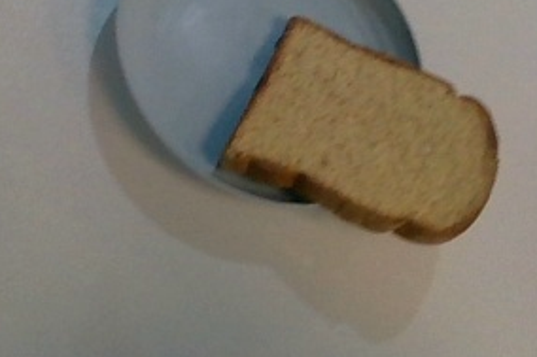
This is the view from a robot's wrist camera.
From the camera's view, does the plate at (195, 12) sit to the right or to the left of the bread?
left
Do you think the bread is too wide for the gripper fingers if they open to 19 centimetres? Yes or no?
no
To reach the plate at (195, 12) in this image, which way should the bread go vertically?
up
